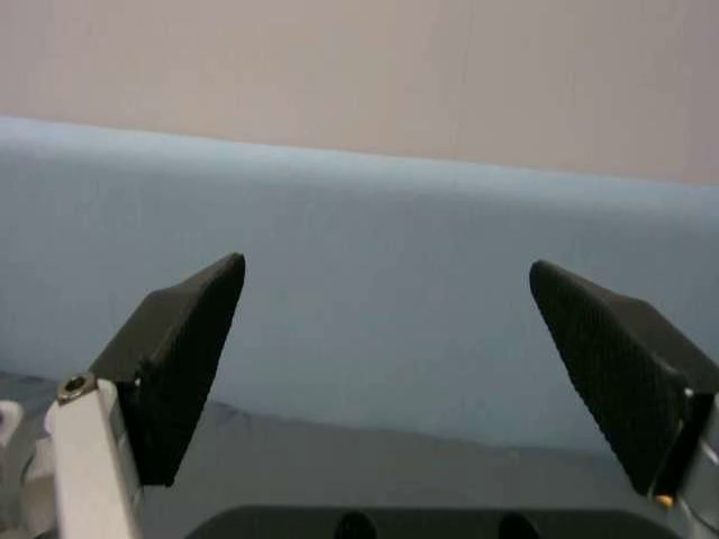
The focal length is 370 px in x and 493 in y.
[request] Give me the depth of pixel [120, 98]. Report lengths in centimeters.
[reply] 64.5 centimeters.
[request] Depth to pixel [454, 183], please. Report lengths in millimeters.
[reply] 593 millimeters.
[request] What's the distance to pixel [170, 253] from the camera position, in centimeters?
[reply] 64.6 centimeters.
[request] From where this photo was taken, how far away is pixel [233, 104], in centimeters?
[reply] 63.2 centimeters.
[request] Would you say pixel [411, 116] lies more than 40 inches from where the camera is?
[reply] No.
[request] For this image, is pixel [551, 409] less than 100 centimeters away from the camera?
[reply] Yes.
